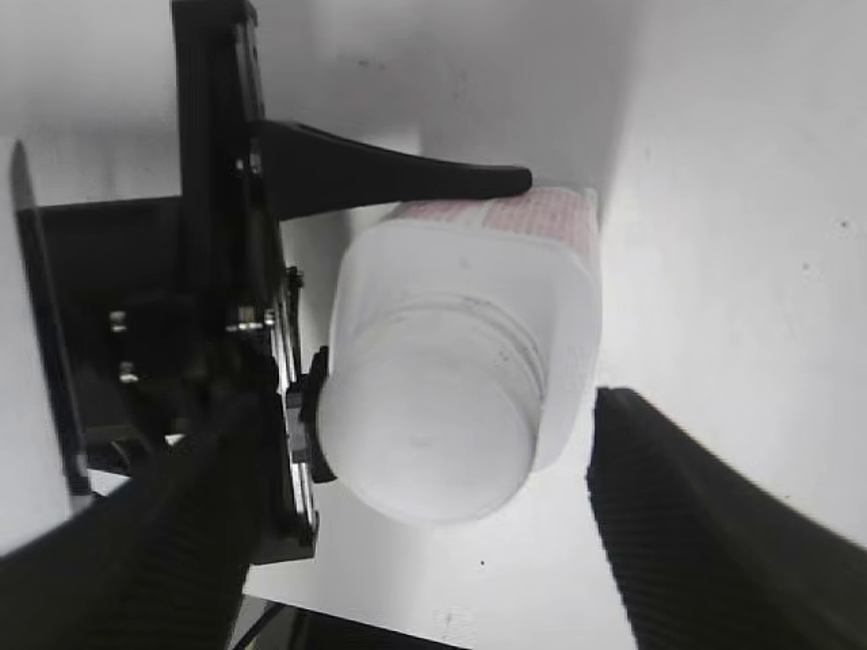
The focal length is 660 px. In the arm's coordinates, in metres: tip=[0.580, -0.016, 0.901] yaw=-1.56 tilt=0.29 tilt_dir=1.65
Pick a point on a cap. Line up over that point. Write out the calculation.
Cap: at (426, 425)
Going straight down, the gripper lands at: (430, 439)
Gap right in the image ≈ 0.001 m
Gap up in the image ≈ 0.009 m
Image right, in the arm's axes = (cos(yaw), sin(yaw)) = (cos(-1.56), sin(-1.56)) = (0.011, -1.000)
Image up, in the arm's axes = (-sin(yaw), cos(yaw)) = (1.000, 0.011)
Move = gap right × image right + gap up × image up = 0.001 × (0.011, -1.000) + 0.009 × (1.000, 0.011) = (0.009, -0.001) m
Goal = tip + move = (0.580, -0.016) + (0.009, -0.001) = (0.589, -0.017) m
Length of the move = √(0.009² + (-0.001)²) = 0.009 m
Already lined up (within 0.02 m)? 0.009 < 0.02, so yes
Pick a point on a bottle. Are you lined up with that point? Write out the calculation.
Bottle: at (543, 270)
Going straight down, the gripper lands at: (430, 439)
Gap right in the image ≈ 0.015 m
Gap up in the image ≈ 0.025 m
Image right, in the arm's axes = (cos(yaw), sin(yaw)) = (cos(-1.56), sin(-1.56)) = (0.011, -1.000)
Image up, in the arm's axes = (-sin(yaw), cos(yaw)) = (1.000, 0.011)
Move = gap right × image right + gap up × image up = 0.015 × (0.011, -1.000) + 0.025 × (1.000, 0.011) = (0.025, -0.015) m
Goal = tip + move = (0.580, -0.016) + (0.025, -0.015) = (0.605, -0.031) m
Length of the move = √(0.025² + (-0.015)²) = 0.029 m
Lined up (within 0.02 m)? 0.029 ≥ 0.02, so no
